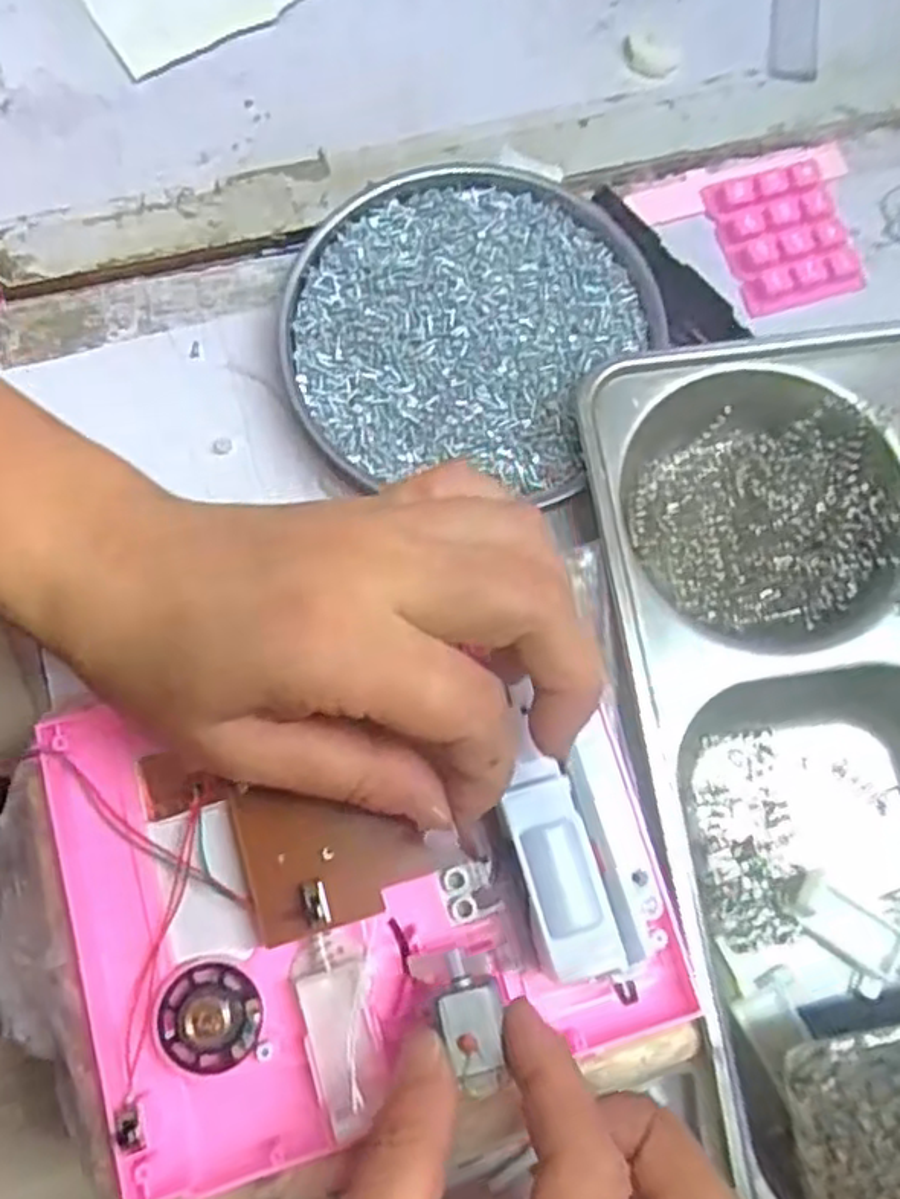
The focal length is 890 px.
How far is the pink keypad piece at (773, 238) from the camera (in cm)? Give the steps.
Edge pixels: (756, 171), (810, 303)
True size ≈ 5.6 cm
Size in pixels = √((810 - 756)² + (303 - 171)²) = 143 px
Distance = focal length × true size / size in pixels = 890 × 5.6 / 143 = 34.9 cm
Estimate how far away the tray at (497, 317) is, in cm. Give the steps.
Edge pixels: (277, 337), (668, 337)
True size ≈ 14.3 cm
Size in pixels = 668 - 277 = 391 px
Distance = focal length × true size / size in pixels = 890 × 14.3 / 391 = 32.5 cm
